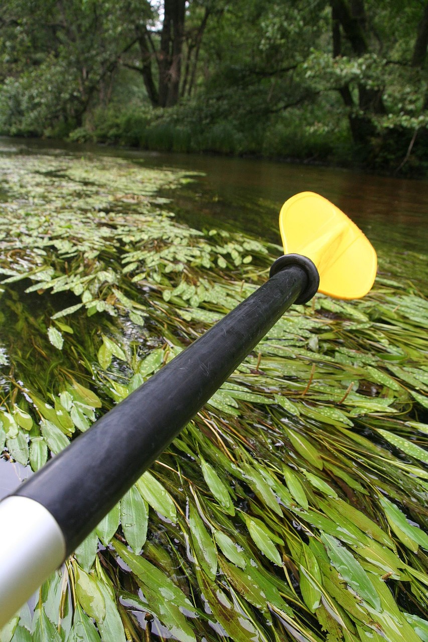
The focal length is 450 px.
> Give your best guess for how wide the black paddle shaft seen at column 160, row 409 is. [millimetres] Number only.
33
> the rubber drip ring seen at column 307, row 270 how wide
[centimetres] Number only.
5.6
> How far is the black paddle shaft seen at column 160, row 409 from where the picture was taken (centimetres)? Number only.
26.0
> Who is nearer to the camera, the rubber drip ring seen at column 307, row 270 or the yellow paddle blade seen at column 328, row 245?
rubber drip ring
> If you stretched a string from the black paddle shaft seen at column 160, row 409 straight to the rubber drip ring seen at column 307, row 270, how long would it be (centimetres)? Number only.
29.4
